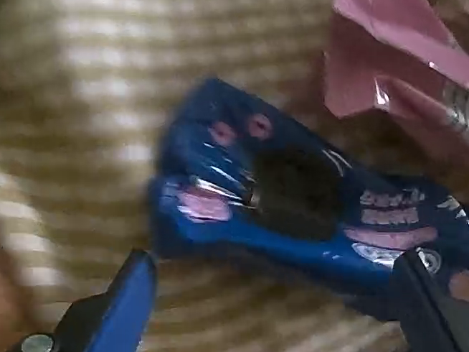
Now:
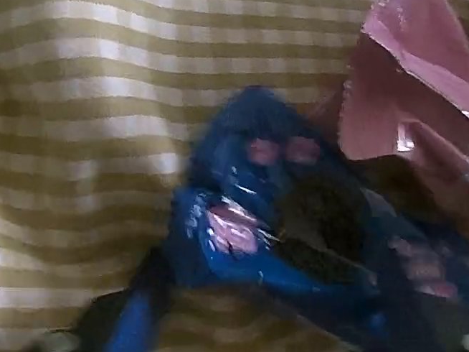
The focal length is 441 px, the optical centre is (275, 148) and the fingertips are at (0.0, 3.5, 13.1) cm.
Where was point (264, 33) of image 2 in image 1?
[247, 22]
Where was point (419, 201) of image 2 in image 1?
[402, 145]
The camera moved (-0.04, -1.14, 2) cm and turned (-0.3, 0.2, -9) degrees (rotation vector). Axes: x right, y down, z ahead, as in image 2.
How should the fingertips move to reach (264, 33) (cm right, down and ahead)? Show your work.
In image 1: (247, 22)
Lens distortion: too large to triangulate
Depth ~ 13.8 cm
Right of the camera = (x - centre x) * depth / focal length = (264 - 275) * 13.8 / 441 = -0.3 cm
Down from the camera = (y - centre y) * depth / focal length = (33 - 148) * 13.8 / 441 = -3.6 cm
From the fingertips = (right, down, depth) - fingertips = (-0.3, -3.6, 13.8) - (0.0, 3.5, 13.1) = (-0.3, -7.1, 0.7) cm
Would the fingertips close on that exact spot? no
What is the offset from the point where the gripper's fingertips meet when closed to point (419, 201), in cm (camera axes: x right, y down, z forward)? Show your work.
In image 1: (402, 145)
Lens distortion: small
Without the rotation = (402, 145) rotated by (0.3, -0.2, 9) degrees = (399, 162)
Disparity in y = 162 - 201 = -39 px
Pixels from centre = 162 - 148 = 14 px
Depth = (focal length * move down - pixels from centre * move ahead) / disparity = (441 * (-1.14) - 14 * 2) / (-39) = (-502.74 - 28) / (-39) = -530.74 / (-39) = 13.6 cm
Right of the camera ~ 4.6 cm
Down from the camera ~ 1.7 cm
From the fingertips = (right, down, depth) - fingertips = (4.6, 1.7, 13.6) - (0.0, 3.5, 13.1) = (4.6, -1.8, 0.5) cm
Would the fingertips close on that exact spot? maybe
